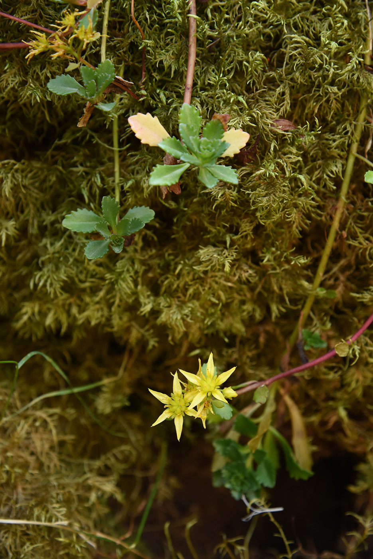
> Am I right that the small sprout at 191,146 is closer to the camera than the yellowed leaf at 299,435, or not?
yes
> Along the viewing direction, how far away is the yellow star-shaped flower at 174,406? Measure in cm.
10.7
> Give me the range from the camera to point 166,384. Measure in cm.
15.9
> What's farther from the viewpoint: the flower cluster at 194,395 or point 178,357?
point 178,357
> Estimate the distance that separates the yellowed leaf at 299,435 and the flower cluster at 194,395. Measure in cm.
5.2
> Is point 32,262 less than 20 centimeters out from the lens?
yes
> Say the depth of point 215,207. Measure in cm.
12.7
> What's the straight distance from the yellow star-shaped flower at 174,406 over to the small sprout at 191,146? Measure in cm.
6.1
